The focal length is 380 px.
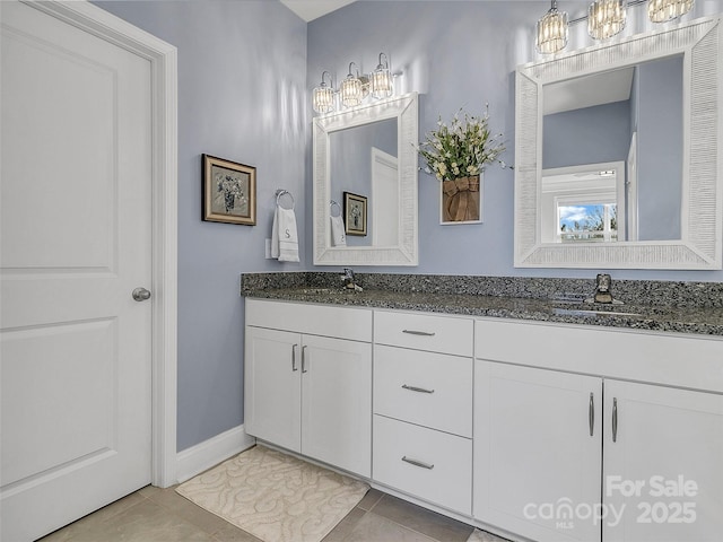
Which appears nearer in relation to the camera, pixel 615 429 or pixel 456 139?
pixel 615 429

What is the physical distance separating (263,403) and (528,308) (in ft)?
4.88

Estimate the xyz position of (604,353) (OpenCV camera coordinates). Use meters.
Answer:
(0.80, 0.27, 1.26)

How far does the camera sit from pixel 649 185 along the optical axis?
1659 mm

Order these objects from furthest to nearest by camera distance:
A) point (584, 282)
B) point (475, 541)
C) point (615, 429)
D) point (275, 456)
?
point (275, 456) > point (584, 282) > point (475, 541) > point (615, 429)

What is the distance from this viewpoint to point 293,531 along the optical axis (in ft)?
5.09

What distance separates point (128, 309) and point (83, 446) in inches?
23.2

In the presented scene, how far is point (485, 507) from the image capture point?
1.48 meters

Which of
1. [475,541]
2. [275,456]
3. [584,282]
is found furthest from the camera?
[275,456]

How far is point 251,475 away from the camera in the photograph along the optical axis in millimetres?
1944

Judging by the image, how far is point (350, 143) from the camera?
2.50m

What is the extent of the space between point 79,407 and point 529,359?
1820 millimetres

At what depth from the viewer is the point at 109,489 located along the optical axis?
5.58 ft

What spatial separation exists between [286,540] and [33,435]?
1.06m

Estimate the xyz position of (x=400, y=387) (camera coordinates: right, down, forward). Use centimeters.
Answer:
(17, 51, 167)

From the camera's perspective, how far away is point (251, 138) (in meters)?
2.26

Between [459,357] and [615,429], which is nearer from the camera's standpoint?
[615,429]

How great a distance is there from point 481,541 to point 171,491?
4.59 feet

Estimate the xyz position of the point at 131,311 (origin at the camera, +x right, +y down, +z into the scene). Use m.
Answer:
(-1.07, 0.19, 1.78)

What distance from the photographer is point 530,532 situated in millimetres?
1386

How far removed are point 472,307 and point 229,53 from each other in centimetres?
189

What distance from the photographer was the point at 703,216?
1.56m
